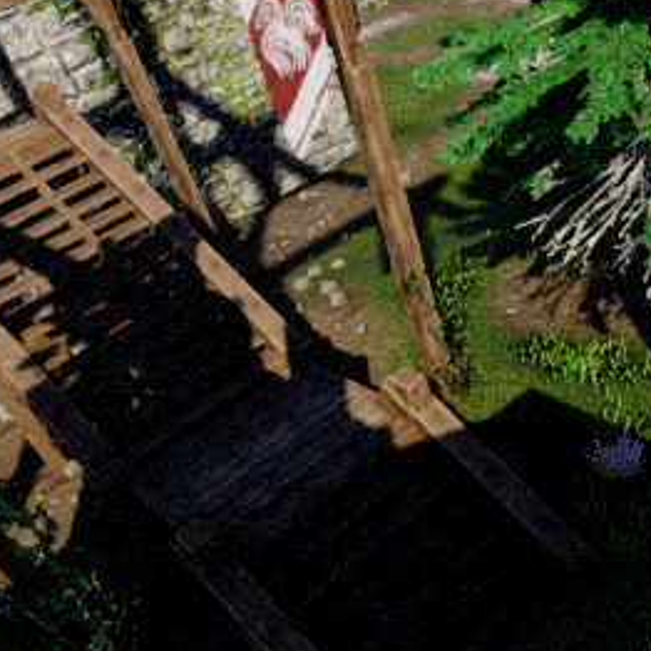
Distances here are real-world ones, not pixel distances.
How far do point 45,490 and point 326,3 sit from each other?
33.5ft

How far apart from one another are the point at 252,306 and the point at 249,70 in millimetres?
11756

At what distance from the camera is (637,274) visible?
1376 cm

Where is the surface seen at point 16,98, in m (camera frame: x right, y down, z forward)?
(-5.42, -3.86, 16.60)

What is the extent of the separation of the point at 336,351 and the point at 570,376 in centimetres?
434

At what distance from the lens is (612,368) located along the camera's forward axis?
11.5m

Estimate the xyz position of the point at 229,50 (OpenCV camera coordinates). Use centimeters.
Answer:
(-213, -645, 2193)

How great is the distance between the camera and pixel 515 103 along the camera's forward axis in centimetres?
799

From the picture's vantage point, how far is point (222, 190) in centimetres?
2194

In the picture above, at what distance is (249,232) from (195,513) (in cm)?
1146

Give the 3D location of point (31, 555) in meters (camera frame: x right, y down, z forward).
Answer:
(-2.98, 2.42, 8.42)

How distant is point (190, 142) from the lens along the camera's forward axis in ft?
70.4

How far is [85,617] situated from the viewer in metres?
8.90

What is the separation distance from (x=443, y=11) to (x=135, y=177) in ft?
66.3

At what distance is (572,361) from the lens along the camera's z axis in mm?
11390

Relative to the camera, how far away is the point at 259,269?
18056 mm

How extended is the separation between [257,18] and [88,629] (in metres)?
6.58

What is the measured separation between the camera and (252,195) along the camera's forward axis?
22.3m
